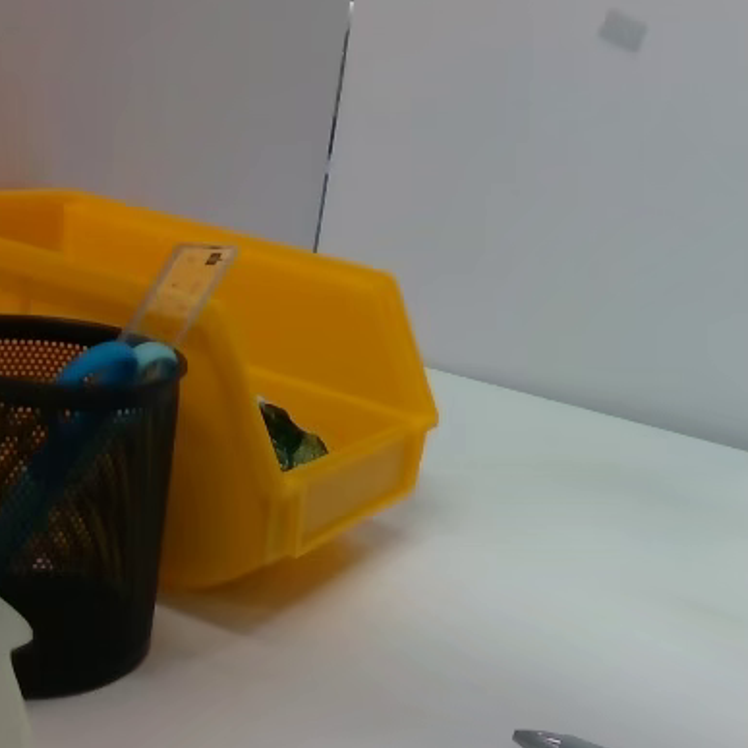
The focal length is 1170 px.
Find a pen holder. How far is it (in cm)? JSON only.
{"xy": [39, 476], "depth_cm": 35.9}
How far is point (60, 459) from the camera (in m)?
0.359
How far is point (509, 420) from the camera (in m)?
0.807
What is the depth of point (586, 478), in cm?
70.9
